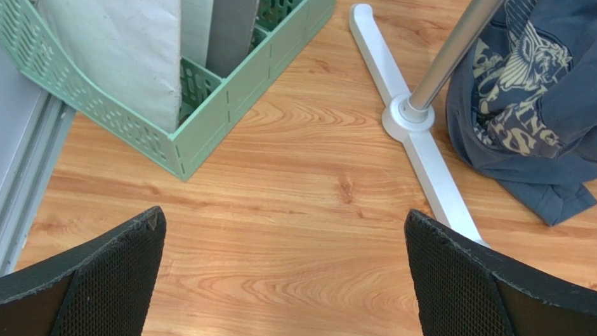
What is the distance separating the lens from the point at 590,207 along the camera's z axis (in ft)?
1.61

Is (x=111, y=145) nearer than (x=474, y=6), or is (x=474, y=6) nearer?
(x=474, y=6)

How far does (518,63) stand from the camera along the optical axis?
14.36 inches

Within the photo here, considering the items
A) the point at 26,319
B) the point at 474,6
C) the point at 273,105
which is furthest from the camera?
the point at 273,105

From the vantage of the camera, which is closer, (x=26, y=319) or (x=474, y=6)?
(x=26, y=319)

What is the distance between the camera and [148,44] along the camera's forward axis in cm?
35.4

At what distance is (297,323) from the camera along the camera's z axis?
39.4cm

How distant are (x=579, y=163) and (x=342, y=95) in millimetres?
286

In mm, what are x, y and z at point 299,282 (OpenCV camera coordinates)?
(1, 114, 413)

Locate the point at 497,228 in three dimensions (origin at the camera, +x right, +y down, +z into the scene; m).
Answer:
(0.222, 0.067, 0.465)

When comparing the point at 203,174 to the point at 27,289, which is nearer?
the point at 27,289

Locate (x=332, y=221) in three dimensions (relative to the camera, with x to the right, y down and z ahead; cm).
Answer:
(3.6, 5.8, 44.7)

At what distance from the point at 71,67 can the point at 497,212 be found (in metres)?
0.47

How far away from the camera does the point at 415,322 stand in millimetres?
408

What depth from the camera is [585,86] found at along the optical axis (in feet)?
0.94

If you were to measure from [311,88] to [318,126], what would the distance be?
0.188 feet

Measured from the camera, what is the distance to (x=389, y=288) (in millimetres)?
421

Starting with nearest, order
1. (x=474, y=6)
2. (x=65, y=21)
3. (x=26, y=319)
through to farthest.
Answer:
(x=26, y=319)
(x=474, y=6)
(x=65, y=21)

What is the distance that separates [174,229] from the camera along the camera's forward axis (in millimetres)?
422

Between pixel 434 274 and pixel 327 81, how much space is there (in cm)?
44.0

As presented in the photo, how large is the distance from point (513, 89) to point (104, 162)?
1.363 feet

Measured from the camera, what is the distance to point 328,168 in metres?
0.48

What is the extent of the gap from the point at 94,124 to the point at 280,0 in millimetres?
268
